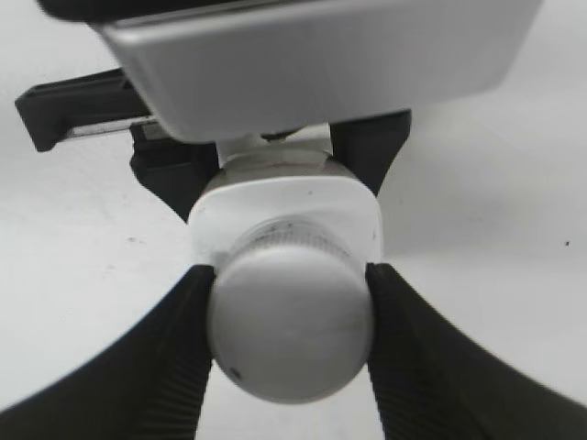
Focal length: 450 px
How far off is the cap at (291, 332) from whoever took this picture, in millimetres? It's about 99 millimetres away.
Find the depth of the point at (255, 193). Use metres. 0.121 metres, roughly.
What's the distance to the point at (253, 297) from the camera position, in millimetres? 98 millimetres or so.
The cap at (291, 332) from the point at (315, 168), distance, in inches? I get 2.0 inches.
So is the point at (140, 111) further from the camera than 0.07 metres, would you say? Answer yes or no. yes
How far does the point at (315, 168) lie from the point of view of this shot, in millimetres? It's about 133 millimetres away.
